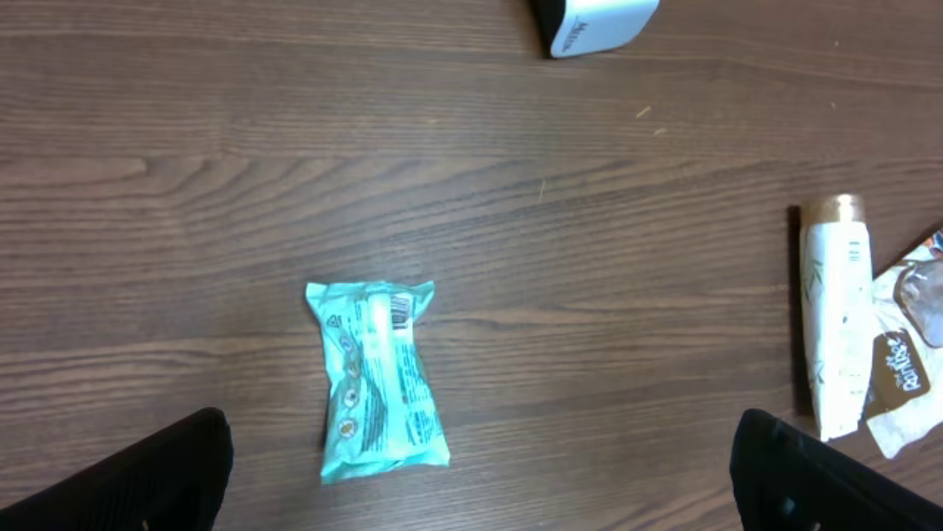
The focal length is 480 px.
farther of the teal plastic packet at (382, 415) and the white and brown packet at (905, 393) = white and brown packet
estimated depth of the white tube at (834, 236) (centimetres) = 41.5
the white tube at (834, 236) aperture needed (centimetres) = 6.0
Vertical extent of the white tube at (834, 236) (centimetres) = 4.5
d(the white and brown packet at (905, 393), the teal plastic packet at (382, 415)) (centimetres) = 48.4
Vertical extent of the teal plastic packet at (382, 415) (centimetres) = 3.3
